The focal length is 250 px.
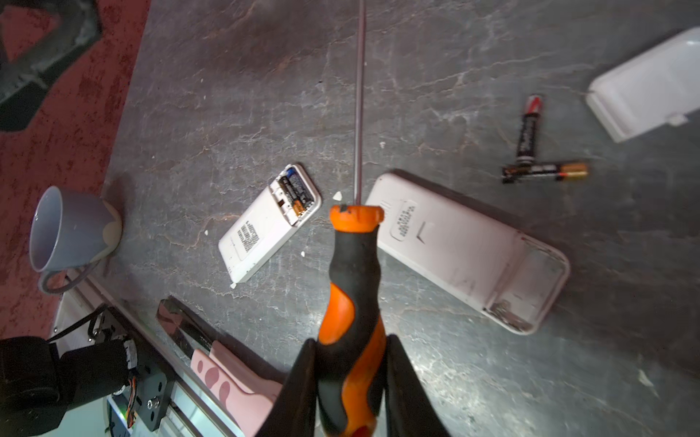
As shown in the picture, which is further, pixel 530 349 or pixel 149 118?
pixel 149 118

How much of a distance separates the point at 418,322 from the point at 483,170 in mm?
116

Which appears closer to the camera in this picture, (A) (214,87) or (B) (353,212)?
(B) (353,212)

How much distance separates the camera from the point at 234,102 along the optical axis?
1.039 ft

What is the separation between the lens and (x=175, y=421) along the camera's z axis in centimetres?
29.7

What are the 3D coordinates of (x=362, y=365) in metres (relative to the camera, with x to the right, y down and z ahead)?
(0.005, 0.045, 0.078)

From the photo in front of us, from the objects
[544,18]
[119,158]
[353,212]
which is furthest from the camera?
[119,158]

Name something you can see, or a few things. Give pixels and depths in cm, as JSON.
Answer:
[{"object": "grey mug", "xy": [72, 230], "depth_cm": 34.2}, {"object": "white remote control", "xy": [261, 230], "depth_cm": 24.7}, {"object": "orange-and-black screwdriver", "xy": [352, 302], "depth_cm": 8.0}]

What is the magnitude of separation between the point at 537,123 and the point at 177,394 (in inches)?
17.65

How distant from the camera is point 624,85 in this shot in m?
0.139

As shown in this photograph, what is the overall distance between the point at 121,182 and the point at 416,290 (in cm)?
52.5

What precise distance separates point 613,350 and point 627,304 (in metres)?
0.025

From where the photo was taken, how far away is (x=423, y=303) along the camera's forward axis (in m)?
0.186

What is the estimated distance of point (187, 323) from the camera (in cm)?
29.4

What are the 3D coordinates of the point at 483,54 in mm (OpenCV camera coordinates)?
(105, -113, 187)

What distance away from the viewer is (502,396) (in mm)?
157

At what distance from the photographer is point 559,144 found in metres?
0.160

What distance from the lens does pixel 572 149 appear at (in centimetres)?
15.6
